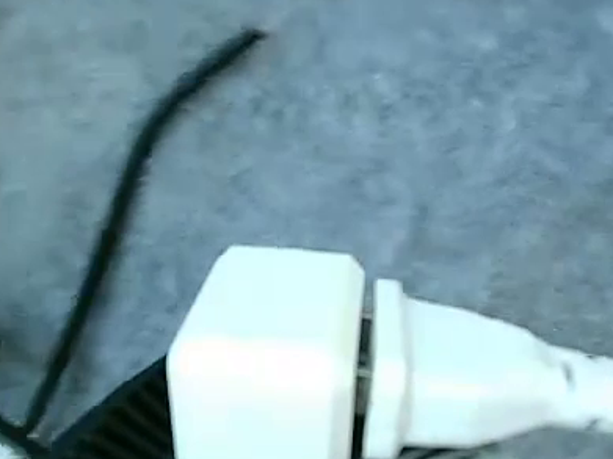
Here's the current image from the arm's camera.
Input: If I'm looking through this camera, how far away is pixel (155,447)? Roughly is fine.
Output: About 98 mm from the camera.
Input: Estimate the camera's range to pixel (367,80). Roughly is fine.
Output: 157 mm or so.
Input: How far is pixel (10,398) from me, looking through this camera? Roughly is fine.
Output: About 195 mm.
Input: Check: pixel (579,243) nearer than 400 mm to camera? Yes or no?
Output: Yes.
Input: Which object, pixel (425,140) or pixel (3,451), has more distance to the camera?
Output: Pixel (3,451), I'd say.
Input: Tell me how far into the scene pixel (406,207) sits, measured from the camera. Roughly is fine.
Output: Close to 165 mm.
